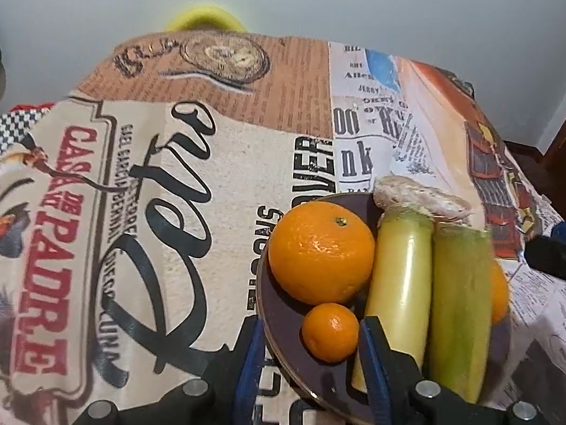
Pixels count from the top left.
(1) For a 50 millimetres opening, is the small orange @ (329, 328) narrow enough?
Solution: Yes
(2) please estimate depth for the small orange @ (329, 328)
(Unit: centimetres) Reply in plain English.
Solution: The small orange @ (329, 328) has a depth from the camera of 17.5 centimetres.
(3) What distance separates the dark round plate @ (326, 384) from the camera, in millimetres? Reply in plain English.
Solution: Along the camera's viewing axis, the dark round plate @ (326, 384) is 174 millimetres out.
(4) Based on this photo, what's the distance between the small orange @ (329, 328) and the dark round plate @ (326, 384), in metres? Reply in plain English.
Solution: From the small orange @ (329, 328) to the dark round plate @ (326, 384) it is 0.033 metres.
